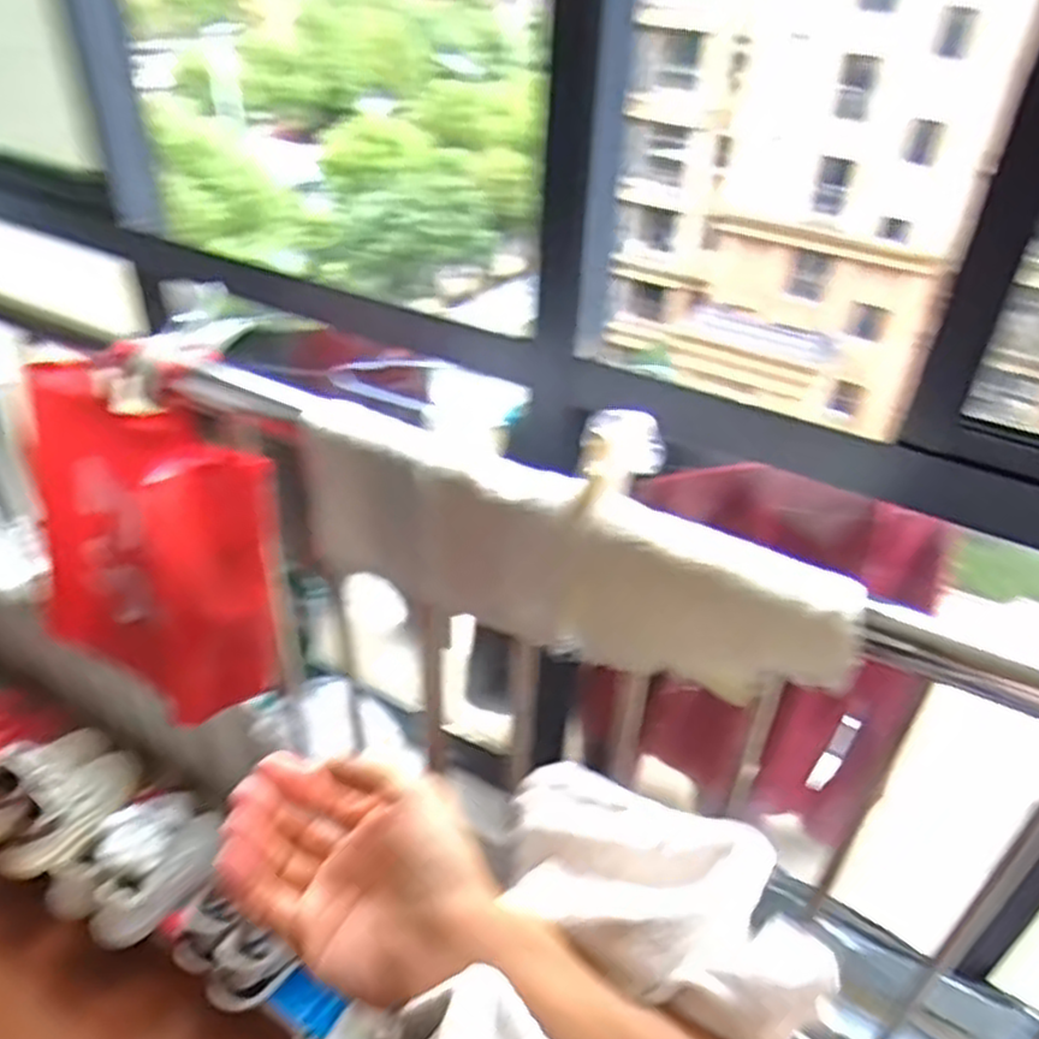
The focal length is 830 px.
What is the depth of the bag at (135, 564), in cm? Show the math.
Opposite edges: (179, 405), (179, 722)
True size ≈ 41.9 cm
Size in the image = 722 - 405 = 317 px
Distance = focal length * true size / size in the image = 830 * 41.9 / 317 = 109.7 cm
